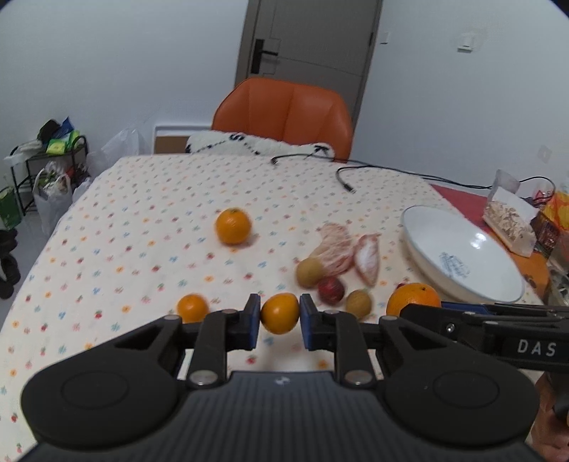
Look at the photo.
Width across the small orange @ column 232, row 223, please. Report lengths in centimeters. -> 3.7 centimeters.
Pick the farther one: the white plate or the small orange @ column 232, row 223. -> The white plate.
I need the actual distance from the small orange @ column 232, row 223 to the white plate @ column 463, row 260, not the on-screen one. Report lengths in centimeters. -> 32.6 centimeters.
